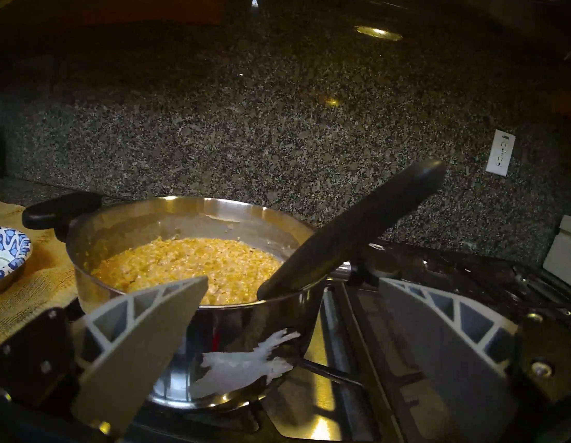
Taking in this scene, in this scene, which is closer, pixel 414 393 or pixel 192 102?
pixel 414 393

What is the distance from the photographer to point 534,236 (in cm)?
63.4

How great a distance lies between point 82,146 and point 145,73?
27.0 centimetres

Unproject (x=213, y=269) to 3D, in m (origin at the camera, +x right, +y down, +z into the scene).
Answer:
(-0.067, 0.044, 0.234)

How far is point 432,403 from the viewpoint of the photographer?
0.230m

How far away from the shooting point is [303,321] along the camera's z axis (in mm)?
152

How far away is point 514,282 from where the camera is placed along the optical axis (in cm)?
47.9

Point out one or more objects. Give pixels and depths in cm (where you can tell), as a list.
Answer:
- black utensil handle (354, 224): 9.1 cm
- oatmeal (195, 269)

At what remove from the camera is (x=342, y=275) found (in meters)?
0.202

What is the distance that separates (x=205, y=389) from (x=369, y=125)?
0.599 meters

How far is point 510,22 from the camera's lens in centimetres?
42.7

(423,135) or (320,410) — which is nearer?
(320,410)

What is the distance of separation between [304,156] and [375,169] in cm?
17.7

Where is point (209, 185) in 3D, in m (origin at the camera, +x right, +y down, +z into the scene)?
(-0.194, -0.090, 0.637)

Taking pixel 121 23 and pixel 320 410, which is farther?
pixel 121 23

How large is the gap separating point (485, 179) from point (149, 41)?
3.022ft

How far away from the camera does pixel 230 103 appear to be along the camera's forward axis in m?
0.577

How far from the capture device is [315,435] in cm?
17.4
